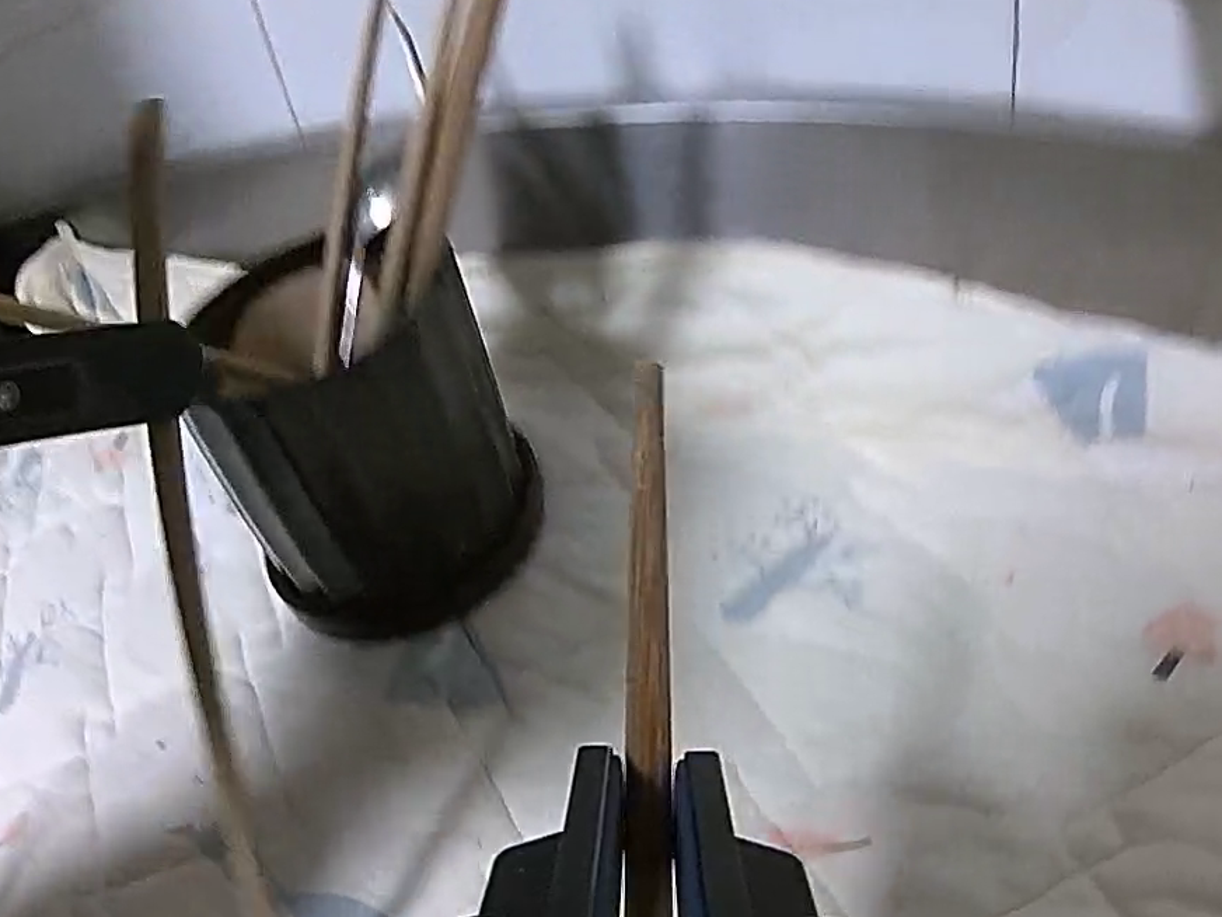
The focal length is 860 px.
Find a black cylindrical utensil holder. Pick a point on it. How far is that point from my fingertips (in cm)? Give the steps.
Where the fingertips would meet: pixel (647, 780), depth ≈ 12.9 cm
Black cylindrical utensil holder: pixel (390, 490), depth ≈ 26.0 cm
Ahead = object depth - fingertip depth = 26.0 - 12.9 = 13.1 cm
Right of the fingertips ≈ -7.9 cm
Down from the fingertips ≈ -5.3 cm
Straight-line distance = √(ahead² + right² + down²) = √(13.1² + (-7.9)² + (-5.3)²) = 16.2 cm
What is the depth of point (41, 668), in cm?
31.6
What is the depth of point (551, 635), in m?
0.290
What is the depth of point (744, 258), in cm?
33.5
